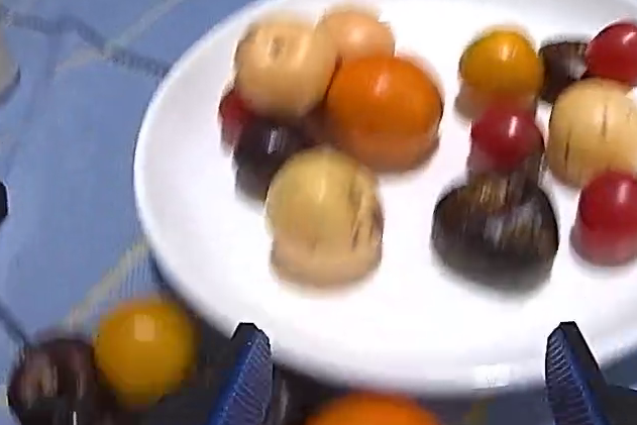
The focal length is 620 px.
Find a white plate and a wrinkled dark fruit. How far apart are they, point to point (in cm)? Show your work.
White plate: pixel (404, 331), depth ≈ 20.4 cm
Wrinkled dark fruit: pixel (494, 231), depth ≈ 20.6 cm
Gap across the image ≈ 4.5 cm
Depth gap = 20.6 - 20.4 = 0.2 cm
Distance = √(gap across the image² + depth gap²) = √(4.5² + 0.2²) = 4.5 cm
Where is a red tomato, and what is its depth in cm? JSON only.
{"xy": [622, 54], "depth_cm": 25.3}
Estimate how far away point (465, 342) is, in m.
0.199
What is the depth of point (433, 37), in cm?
32.8
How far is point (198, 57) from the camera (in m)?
0.284
